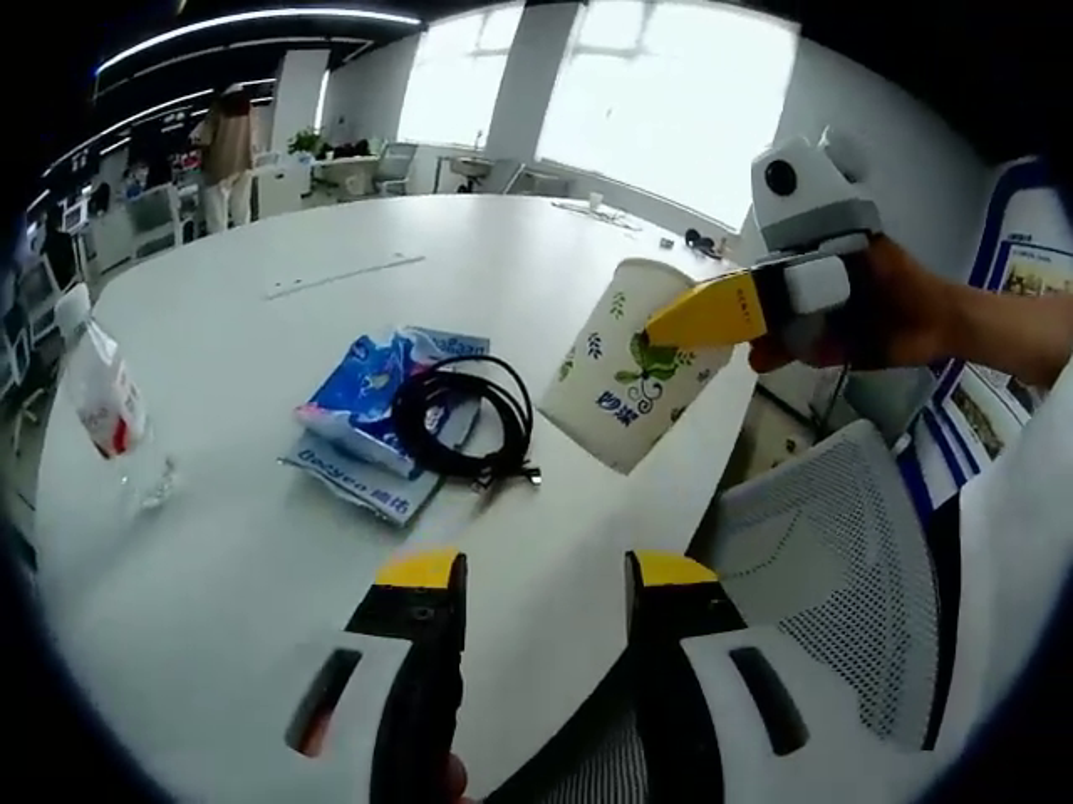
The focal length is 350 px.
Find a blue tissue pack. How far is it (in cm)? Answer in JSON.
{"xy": [359, 389], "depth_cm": 26.3}
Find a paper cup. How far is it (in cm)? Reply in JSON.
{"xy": [616, 394], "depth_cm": 13.5}
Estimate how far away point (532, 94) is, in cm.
211.9
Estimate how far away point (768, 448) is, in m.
1.689
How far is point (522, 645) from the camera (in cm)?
16.7
